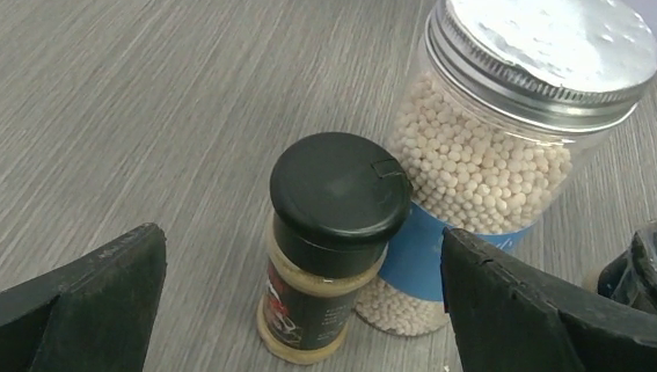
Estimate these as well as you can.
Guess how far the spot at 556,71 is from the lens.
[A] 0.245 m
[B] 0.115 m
B
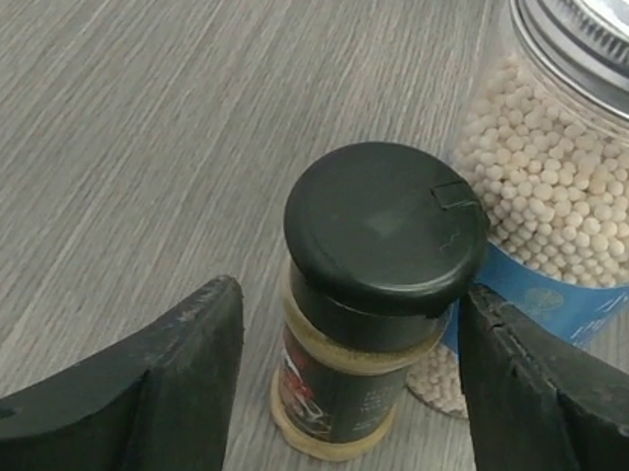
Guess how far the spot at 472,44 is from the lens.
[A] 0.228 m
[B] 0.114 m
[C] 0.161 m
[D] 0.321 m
D
